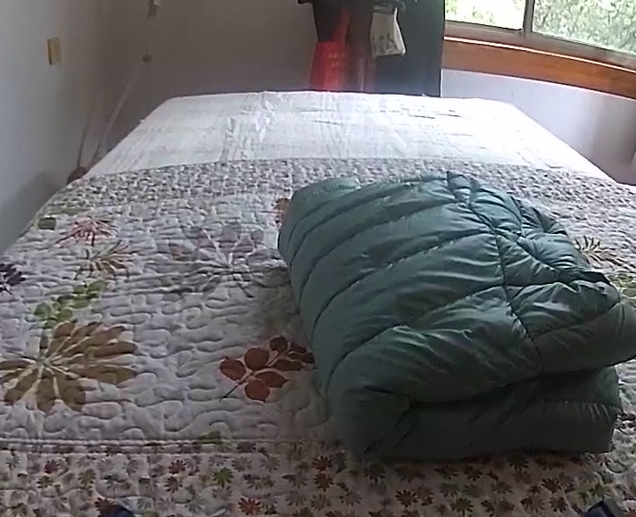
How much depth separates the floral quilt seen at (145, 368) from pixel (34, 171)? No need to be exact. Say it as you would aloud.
fifty inches
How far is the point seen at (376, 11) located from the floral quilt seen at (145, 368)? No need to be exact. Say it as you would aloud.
seventy-three inches
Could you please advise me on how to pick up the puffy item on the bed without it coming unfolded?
Slide a support under the whole folded stack and lift it slowly, keeping it level.
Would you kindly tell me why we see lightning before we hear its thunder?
Light travels much faster through air than sound does.
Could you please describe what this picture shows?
A folded, puffy green padded item lies on a bed with a floral quilt, with bags hanging in the background near a window.
